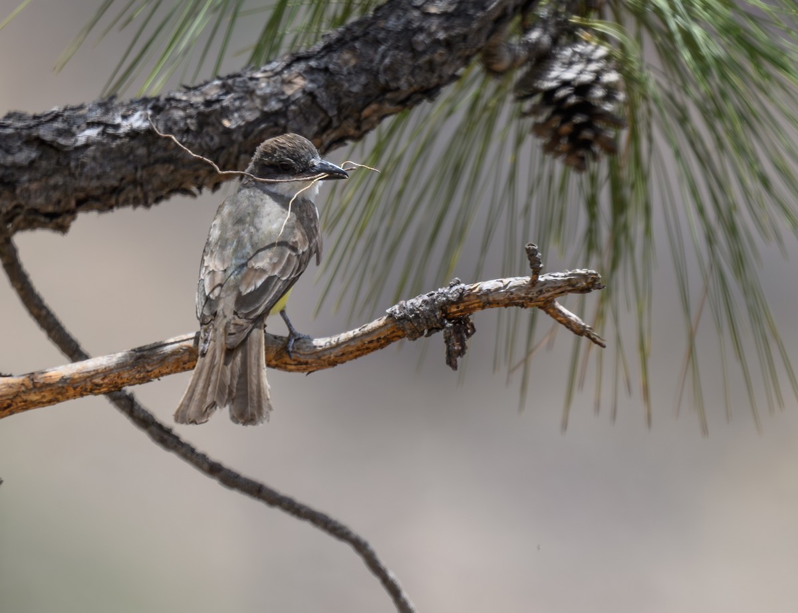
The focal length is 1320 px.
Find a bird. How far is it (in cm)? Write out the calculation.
Position in the image: (254, 278)
Opposite edges: (203, 421), (296, 134)
Size in the image = √((296 − 203)² + (421 − 134)²) = 302 px
Actual size ≈ 19.2 cm
Depth = focal length × actual size ÷ size in the image = 1320 × 19.2 ÷ 302 = 83.9 cm
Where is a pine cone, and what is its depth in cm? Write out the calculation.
Position in the image: (574, 102)
Opposite edges: (566, 43), (582, 169)
Size in the image = √((582 − 566)² + (169 − 43)²) = 127 px
Actual size ≈ 8.8 cm
Depth = focal length × actual size ÷ size in the image = 1320 × 8.8 ÷ 127 = 91.5 cm
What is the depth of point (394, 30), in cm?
89.0
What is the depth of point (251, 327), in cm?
81.9
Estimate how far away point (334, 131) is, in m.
0.908
